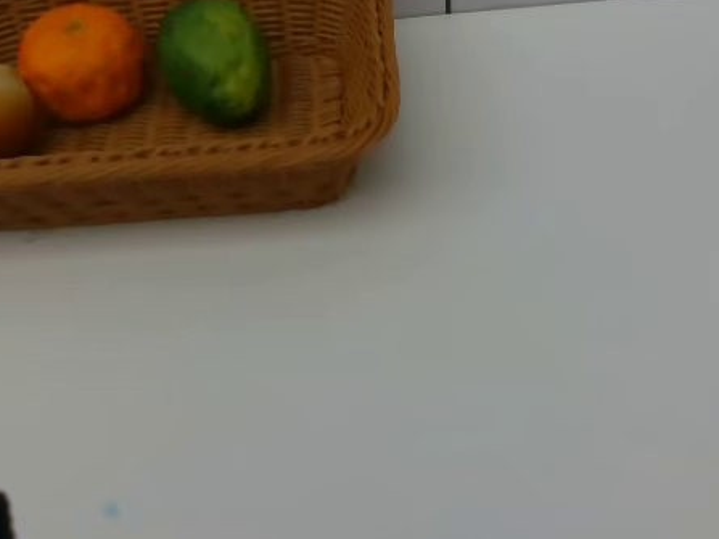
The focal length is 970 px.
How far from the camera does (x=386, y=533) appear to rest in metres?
0.394

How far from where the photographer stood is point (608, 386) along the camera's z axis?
0.439 metres

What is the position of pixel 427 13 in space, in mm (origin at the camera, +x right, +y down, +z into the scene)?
(46, -175, 669)

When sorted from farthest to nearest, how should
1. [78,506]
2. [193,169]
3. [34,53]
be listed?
[34,53] → [193,169] → [78,506]

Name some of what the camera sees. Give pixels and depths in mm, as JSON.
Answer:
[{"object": "tan basket", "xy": [142, 181], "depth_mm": 490}]

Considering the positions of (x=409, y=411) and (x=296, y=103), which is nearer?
(x=409, y=411)

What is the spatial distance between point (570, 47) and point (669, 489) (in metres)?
0.327

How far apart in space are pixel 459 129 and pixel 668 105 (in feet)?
0.405

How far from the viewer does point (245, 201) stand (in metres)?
0.523

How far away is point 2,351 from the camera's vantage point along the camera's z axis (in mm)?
482

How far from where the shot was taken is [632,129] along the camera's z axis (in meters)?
0.567

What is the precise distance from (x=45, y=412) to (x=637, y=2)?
1.518 ft

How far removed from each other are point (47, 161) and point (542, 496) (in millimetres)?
286

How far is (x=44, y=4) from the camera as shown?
60.8cm

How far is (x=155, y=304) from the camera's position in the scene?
0.497 metres

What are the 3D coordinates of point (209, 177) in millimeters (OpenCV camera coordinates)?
(-76, -47, 493)

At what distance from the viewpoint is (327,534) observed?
0.395m

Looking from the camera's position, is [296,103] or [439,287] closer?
[439,287]
